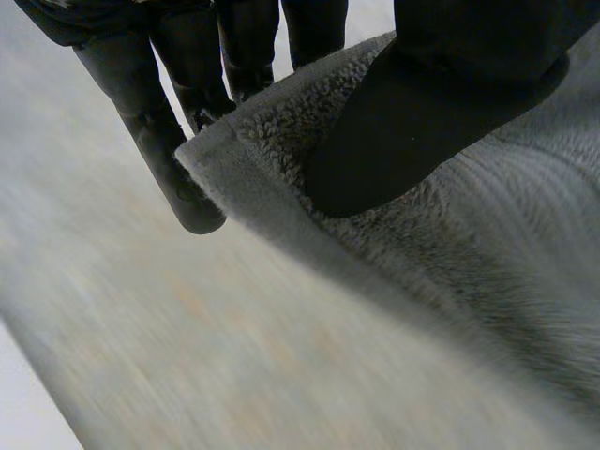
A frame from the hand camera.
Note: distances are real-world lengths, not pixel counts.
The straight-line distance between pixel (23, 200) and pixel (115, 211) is 6.9 inches.
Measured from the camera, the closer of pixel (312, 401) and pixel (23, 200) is pixel (312, 401).
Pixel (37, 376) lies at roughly 21.0 inches from the camera.
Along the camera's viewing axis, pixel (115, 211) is 24.1 inches out.
